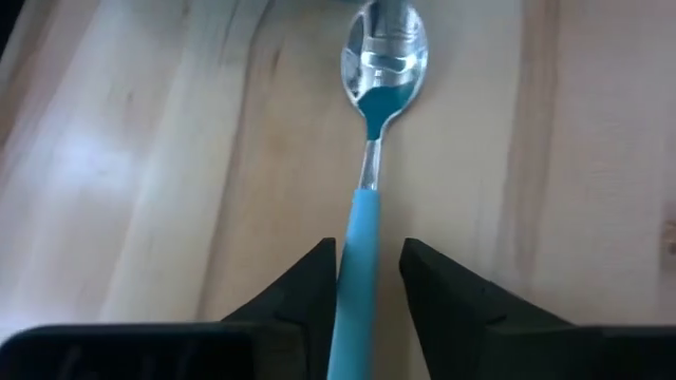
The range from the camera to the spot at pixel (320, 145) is 11.7 centimetres.
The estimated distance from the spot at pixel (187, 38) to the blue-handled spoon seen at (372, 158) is 9.1 centimetres.
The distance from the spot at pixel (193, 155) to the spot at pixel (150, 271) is 4.4 centimetres.
